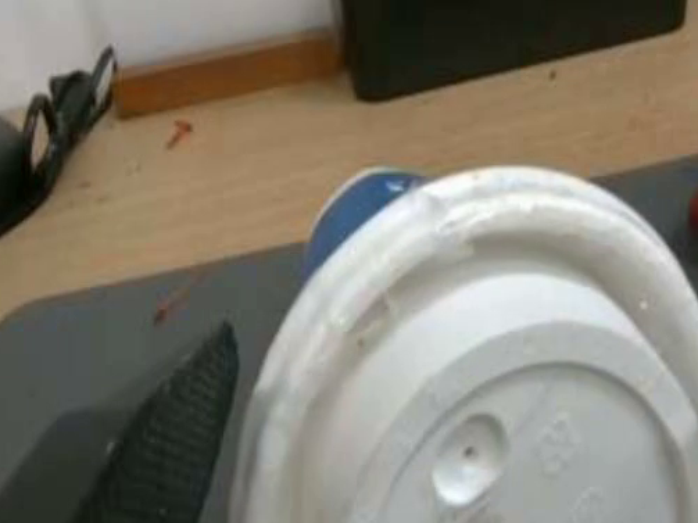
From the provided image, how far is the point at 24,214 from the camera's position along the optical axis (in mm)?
390

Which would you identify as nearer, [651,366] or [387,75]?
[651,366]

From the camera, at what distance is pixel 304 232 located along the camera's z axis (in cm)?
31.7

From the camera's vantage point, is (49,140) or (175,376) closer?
(175,376)

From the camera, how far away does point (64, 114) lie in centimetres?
45.6

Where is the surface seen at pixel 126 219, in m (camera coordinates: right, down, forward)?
(-0.110, -0.016, 0.364)

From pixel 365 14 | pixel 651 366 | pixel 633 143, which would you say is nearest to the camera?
pixel 651 366

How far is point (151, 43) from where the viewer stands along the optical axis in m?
0.48

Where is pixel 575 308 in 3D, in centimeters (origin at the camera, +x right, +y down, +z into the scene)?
(3.4, 0.5, 9.6)

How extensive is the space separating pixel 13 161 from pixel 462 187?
14.10 inches

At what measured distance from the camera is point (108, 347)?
278 mm

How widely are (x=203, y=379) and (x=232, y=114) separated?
353 mm

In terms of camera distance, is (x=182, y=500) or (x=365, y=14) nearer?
(x=182, y=500)

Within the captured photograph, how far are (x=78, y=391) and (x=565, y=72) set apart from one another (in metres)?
0.30

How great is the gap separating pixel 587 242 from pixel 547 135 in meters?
0.26

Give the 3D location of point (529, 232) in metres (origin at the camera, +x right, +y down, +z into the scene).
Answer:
(0.028, -0.003, 0.100)

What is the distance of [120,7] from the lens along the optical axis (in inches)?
18.59

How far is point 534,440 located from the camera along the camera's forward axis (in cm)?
9.8

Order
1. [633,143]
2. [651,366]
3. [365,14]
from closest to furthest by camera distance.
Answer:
[651,366] → [633,143] → [365,14]

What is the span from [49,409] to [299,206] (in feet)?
0.42

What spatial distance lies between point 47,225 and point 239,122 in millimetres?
118

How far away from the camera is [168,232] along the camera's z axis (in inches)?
13.52

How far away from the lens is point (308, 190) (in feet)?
1.14
